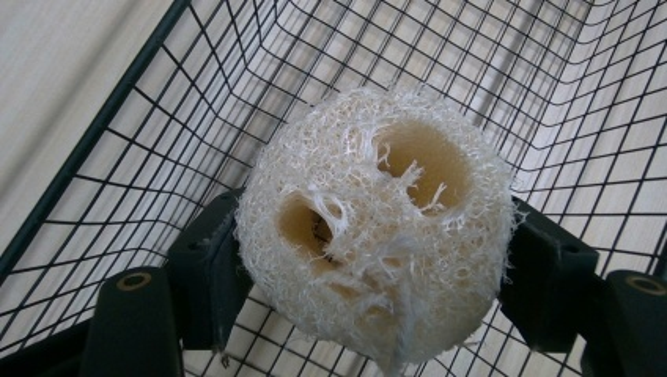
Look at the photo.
| the pale loofah sponge at pixel (376, 214)_width | 55 millimeters |
| range to the pale loofah sponge at pixel (376, 214) | 68 millimeters |
